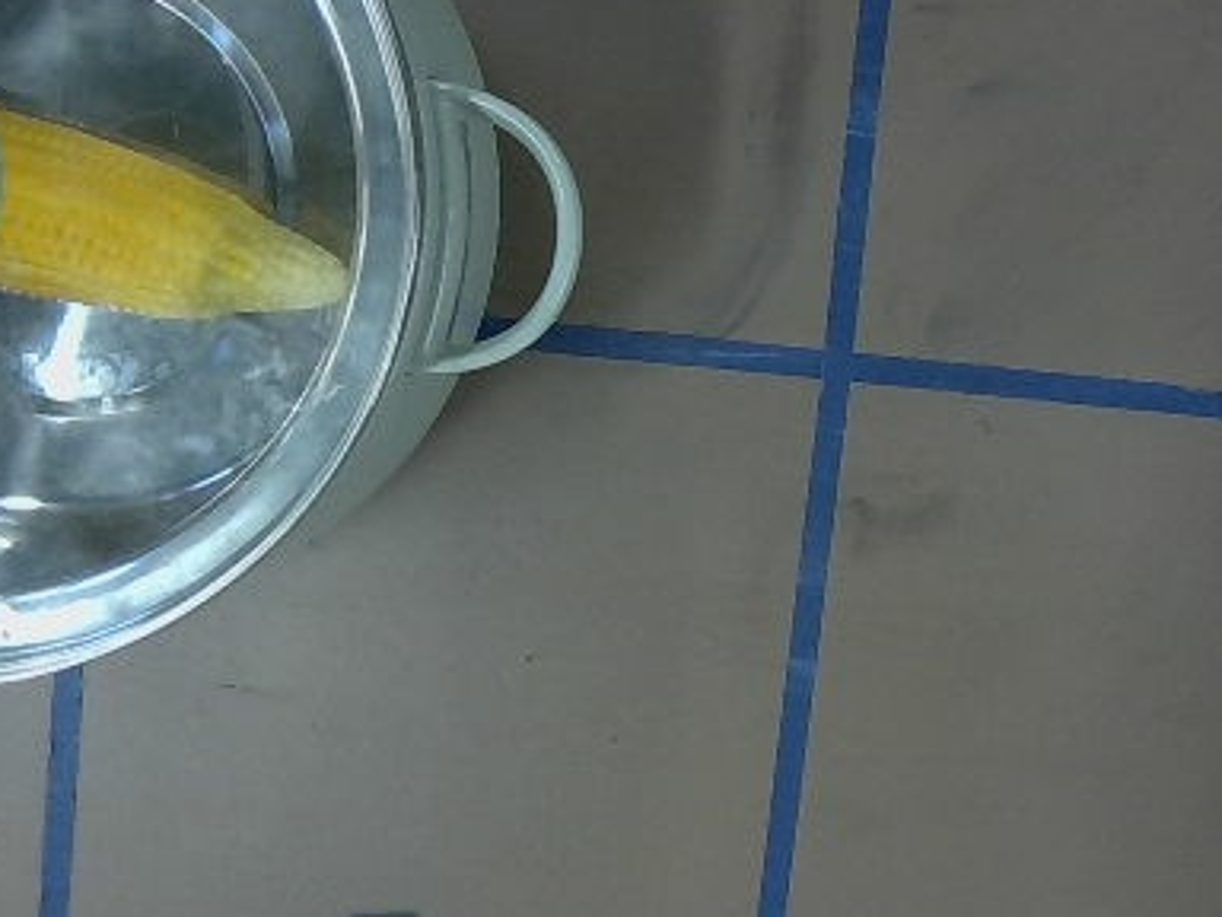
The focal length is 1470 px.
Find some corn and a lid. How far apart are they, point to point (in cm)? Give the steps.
Corn: pixel (176, 234), depth ≈ 39.1 cm
Lid: pixel (74, 456), depth ≈ 41.0 cm
Gap across the image ≈ 7.0 cm
Depth gap = 41.0 - 39.1 = 1.9 cm
Distance = √(gap across the image² + depth gap²) = √(7.0² + 1.9²) = 7.3 cm
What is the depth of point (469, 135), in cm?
37.1
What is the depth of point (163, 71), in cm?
42.9
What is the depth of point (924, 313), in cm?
48.7
